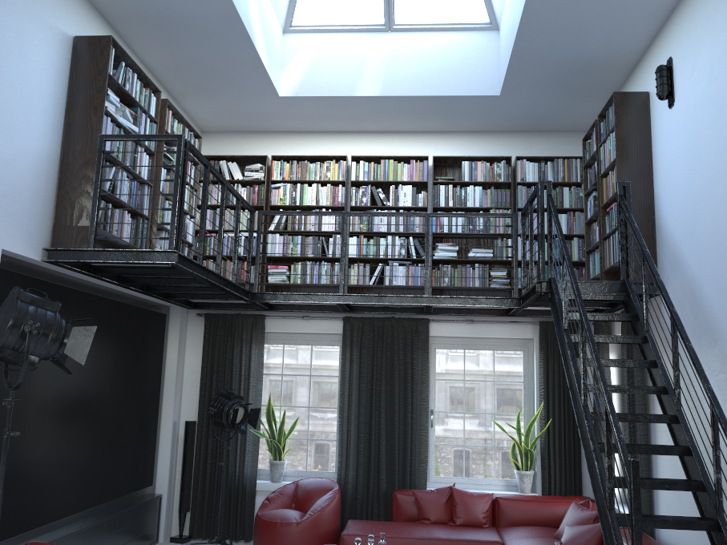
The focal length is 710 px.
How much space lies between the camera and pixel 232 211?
7.87m

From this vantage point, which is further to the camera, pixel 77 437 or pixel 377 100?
pixel 377 100

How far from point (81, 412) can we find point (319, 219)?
320 centimetres

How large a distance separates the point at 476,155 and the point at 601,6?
2834 mm

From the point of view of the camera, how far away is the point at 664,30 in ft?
18.3

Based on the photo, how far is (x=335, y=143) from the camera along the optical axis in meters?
8.17

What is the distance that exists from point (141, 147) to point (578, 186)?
458cm

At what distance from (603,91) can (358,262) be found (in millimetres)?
3010

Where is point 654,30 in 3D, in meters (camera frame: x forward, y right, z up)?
(5.65, 2.33, 1.94)

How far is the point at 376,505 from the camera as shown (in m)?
7.44

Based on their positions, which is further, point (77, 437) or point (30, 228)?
point (77, 437)

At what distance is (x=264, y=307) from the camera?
7.62 m

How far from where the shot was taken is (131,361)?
6.75m

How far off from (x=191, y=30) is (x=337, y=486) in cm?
448

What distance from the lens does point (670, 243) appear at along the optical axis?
5.40m

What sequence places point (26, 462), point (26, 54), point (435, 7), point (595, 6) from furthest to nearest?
1. point (435, 7)
2. point (595, 6)
3. point (26, 462)
4. point (26, 54)

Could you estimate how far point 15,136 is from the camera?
178 inches

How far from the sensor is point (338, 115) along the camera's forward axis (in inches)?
303

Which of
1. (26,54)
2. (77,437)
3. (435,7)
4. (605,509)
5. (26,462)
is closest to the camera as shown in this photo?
(605,509)

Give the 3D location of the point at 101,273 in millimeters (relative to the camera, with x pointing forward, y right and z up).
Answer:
(5478, -2025, -9)

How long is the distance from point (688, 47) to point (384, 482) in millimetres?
4942

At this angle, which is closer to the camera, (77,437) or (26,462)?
(26,462)

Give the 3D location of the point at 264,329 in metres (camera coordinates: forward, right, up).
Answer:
(7.82, -1.09, -0.63)
